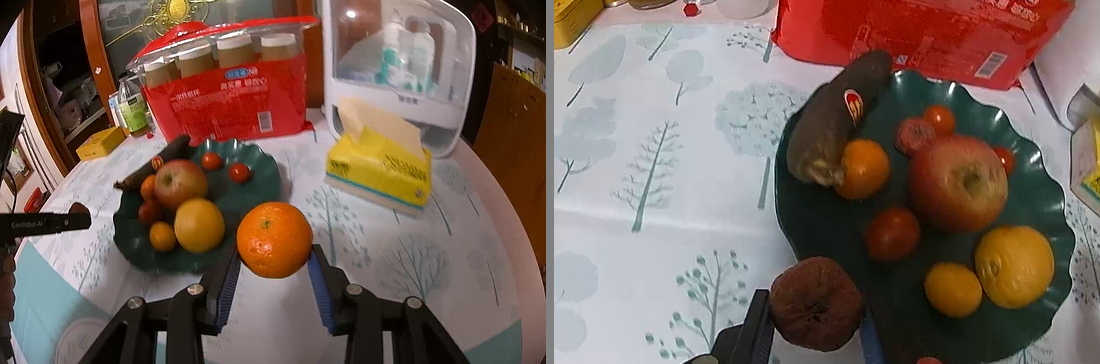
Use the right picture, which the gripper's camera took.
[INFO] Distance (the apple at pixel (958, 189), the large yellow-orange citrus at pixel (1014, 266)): 5.9 cm
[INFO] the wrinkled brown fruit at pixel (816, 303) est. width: 2.9 cm
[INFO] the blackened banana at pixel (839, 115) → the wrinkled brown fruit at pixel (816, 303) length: 13.9 cm
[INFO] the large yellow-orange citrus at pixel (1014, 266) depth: 17.7 cm
